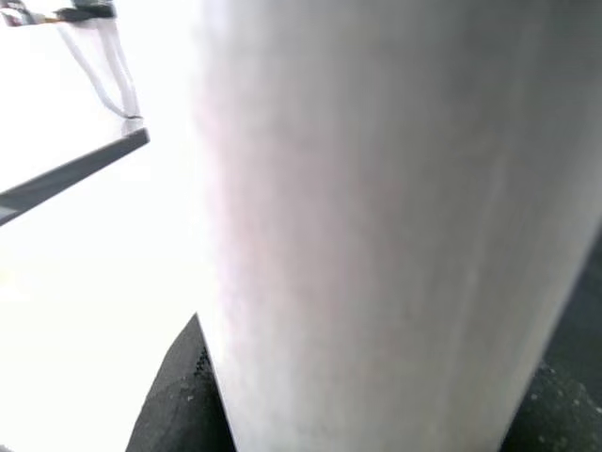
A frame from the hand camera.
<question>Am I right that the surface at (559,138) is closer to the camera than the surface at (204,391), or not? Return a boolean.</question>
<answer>true</answer>
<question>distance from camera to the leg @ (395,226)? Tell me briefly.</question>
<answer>Roughly 4.4 centimetres.</answer>
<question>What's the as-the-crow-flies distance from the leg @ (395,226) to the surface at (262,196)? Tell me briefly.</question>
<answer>I'd say 1.6 centimetres.</answer>
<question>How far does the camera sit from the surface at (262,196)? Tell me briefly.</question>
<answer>It's 4.5 centimetres away.</answer>
